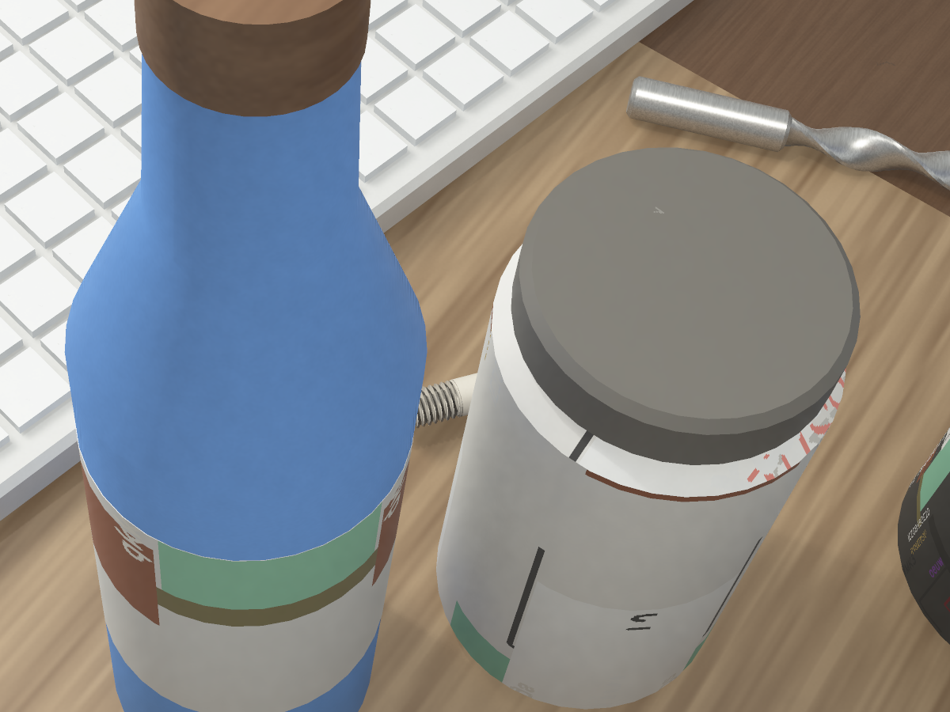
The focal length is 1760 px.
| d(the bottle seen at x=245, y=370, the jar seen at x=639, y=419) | 0.07 m |
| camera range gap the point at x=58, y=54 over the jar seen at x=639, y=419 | 0.17 m |
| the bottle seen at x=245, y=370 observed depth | 0.26 m |
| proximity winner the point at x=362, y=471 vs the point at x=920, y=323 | The point at x=362, y=471 |
